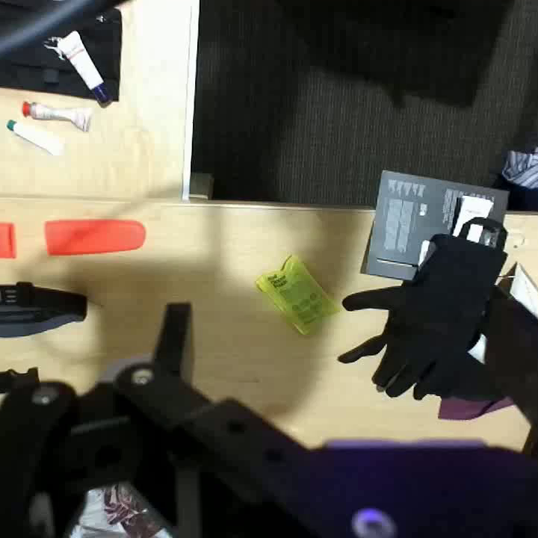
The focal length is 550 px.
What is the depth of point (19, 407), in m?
0.103
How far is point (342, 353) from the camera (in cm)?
72.9
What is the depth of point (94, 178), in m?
0.714
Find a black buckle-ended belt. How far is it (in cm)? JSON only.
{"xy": [31, 311], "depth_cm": 67.8}
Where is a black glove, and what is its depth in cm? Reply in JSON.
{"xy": [436, 305], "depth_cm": 65.8}
